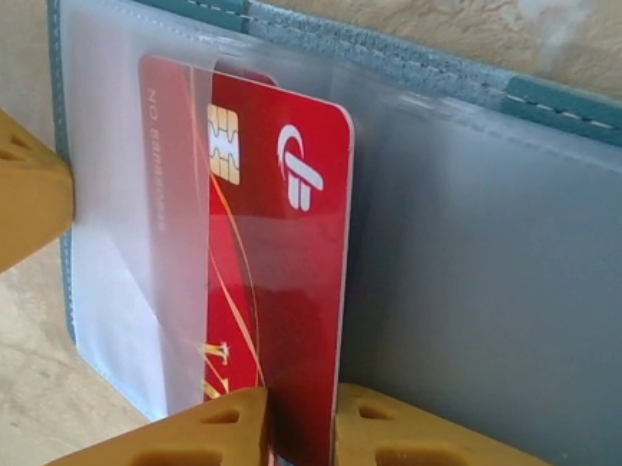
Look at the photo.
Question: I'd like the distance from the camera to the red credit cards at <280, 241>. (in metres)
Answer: 0.082 m

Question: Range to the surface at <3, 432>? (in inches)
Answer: 9.4 in

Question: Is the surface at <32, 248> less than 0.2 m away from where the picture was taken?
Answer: yes

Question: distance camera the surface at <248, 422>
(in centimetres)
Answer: 7.9 cm

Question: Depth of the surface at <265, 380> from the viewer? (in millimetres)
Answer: 94 mm

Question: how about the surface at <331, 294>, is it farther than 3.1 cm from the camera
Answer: yes

